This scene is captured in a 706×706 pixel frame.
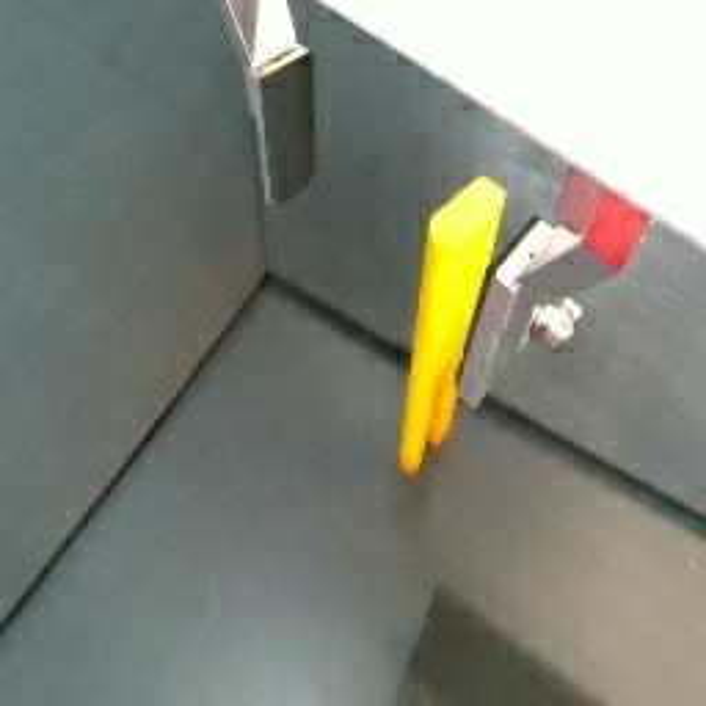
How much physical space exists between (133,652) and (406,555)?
0.534 ft

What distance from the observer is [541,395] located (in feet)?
0.960

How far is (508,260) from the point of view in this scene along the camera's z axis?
4.03 inches

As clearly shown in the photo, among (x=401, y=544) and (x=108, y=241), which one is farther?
(x=108, y=241)

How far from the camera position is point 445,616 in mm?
217

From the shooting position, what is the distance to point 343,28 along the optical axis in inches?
13.47

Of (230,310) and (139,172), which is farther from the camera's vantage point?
(230,310)

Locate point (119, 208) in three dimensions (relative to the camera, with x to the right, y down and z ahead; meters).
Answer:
(-0.156, -0.077, 0.298)

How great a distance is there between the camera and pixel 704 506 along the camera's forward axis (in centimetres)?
26.2

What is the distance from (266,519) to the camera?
278mm

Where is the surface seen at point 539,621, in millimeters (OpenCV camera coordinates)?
(112, 115, 246)

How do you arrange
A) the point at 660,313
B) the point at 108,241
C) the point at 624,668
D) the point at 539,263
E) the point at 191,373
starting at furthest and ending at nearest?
1. the point at 191,373
2. the point at 108,241
3. the point at 660,313
4. the point at 624,668
5. the point at 539,263

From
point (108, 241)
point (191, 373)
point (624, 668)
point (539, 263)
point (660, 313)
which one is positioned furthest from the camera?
point (191, 373)

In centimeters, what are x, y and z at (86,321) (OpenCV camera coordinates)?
(-16.9, -1.7, 28.0)

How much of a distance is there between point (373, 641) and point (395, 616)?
0.65 inches

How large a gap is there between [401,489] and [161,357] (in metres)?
0.183

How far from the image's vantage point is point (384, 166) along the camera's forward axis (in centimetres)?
32.9

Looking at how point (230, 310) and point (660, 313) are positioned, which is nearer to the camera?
point (660, 313)

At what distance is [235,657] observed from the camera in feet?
0.788

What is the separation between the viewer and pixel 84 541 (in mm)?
272

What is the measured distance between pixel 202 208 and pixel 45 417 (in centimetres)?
15.5

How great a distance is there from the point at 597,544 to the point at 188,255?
0.317m

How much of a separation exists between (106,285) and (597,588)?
0.342 m
